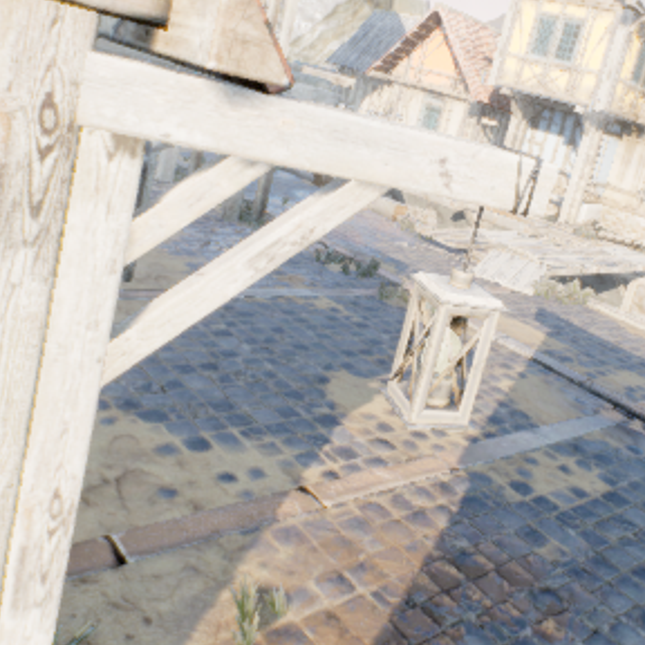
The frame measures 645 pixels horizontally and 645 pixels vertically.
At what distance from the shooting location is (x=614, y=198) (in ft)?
76.8

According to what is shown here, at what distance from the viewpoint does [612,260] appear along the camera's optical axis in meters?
17.1

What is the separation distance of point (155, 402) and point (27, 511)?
4.13 m

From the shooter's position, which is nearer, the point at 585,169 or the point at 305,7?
the point at 585,169

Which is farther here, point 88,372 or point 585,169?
point 585,169

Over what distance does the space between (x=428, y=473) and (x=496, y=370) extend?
3023mm

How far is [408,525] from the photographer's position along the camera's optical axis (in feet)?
17.9

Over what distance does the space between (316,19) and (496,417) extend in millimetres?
50920

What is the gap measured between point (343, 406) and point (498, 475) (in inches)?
63.1

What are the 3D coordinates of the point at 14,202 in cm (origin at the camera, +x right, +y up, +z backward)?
(-77, 32, -196)

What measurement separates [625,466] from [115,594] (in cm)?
492

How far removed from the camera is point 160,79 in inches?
76.3

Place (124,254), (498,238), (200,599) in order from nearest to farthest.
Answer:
1. (124,254)
2. (200,599)
3. (498,238)

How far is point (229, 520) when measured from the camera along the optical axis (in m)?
5.11

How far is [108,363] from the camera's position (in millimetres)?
2285

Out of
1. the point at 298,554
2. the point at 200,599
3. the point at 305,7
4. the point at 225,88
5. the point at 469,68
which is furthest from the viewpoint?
the point at 305,7

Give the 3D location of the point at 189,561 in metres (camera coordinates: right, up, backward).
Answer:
(-0.75, -1.39, -4.70)

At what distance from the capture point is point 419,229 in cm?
1529

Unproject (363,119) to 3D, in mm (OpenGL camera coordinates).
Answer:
(130, 620, -2119)

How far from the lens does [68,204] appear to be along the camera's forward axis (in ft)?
6.67

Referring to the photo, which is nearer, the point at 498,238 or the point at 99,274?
the point at 99,274

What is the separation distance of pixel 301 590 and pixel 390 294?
21.0ft

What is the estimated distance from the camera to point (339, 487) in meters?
5.73
